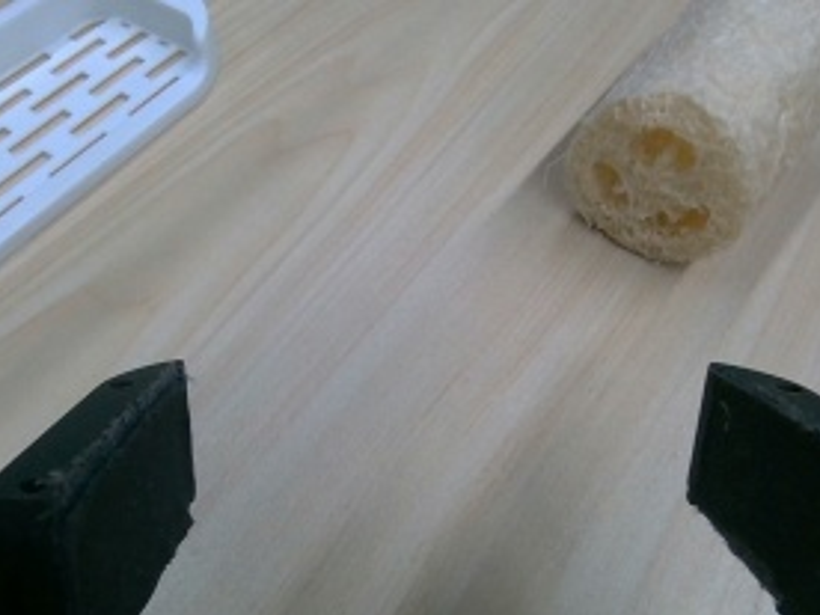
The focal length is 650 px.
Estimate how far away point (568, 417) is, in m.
0.155
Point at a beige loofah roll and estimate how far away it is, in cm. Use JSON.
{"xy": [702, 123], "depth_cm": 14.1}
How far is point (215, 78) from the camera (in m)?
0.210
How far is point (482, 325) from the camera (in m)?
0.168
